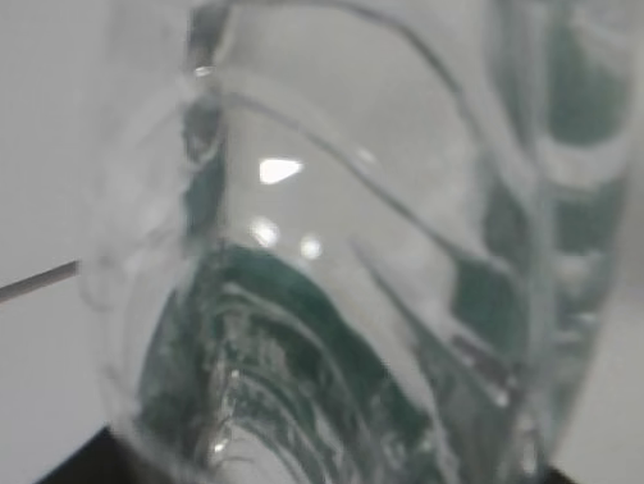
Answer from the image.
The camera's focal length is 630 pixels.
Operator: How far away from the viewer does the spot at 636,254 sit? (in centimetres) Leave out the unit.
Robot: 24
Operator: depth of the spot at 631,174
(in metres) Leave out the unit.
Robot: 0.23
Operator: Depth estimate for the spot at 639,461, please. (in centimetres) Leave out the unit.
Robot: 28
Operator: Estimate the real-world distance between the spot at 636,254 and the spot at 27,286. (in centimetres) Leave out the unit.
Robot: 29
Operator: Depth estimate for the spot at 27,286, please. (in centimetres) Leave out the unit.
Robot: 34
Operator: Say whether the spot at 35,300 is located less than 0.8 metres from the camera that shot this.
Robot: Yes.
